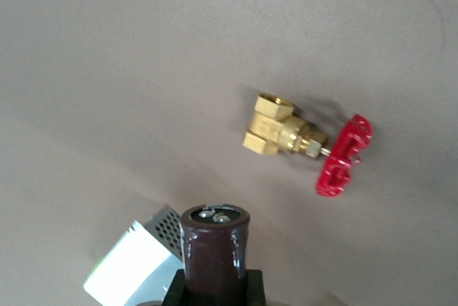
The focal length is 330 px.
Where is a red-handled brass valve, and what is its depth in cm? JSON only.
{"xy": [273, 130], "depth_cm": 20.1}
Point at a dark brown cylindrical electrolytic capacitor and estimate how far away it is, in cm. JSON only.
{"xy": [214, 229], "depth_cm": 12.7}
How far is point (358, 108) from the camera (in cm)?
20.6
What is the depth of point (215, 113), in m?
0.23
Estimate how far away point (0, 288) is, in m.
0.37
